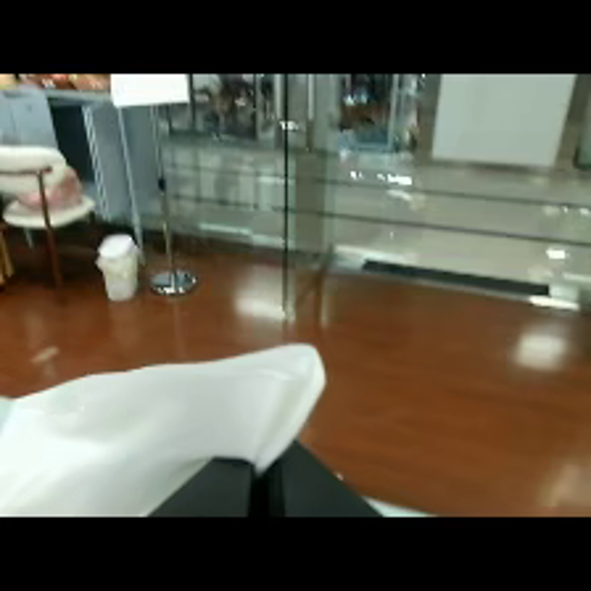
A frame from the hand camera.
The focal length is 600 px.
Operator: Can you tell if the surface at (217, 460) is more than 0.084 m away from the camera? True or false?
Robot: true
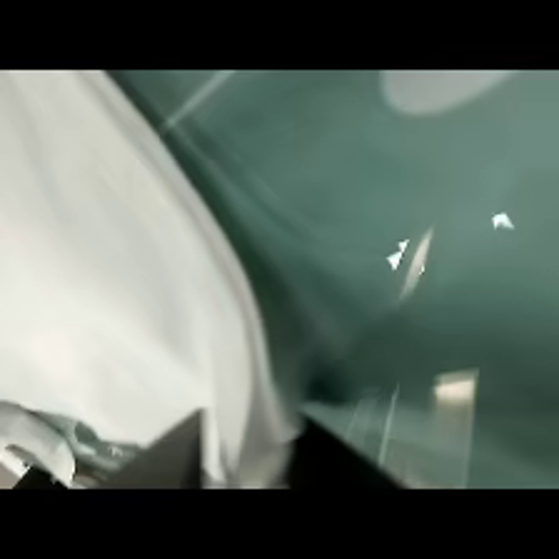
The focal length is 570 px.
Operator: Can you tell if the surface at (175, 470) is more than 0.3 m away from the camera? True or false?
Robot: false
